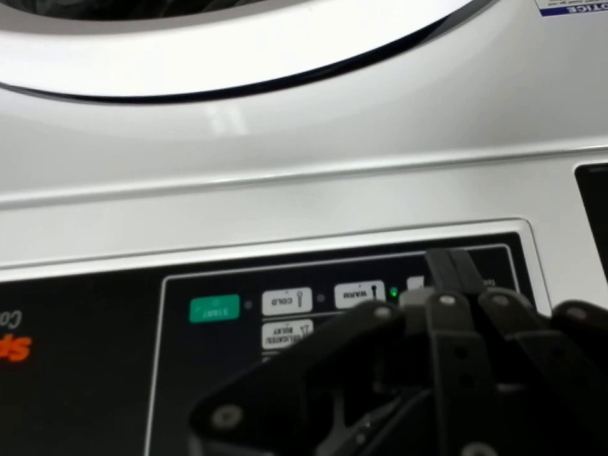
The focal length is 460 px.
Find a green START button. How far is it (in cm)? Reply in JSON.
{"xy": [212, 308], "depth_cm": 21.9}
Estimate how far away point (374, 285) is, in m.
0.220
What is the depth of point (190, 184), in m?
0.256
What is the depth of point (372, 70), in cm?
30.1
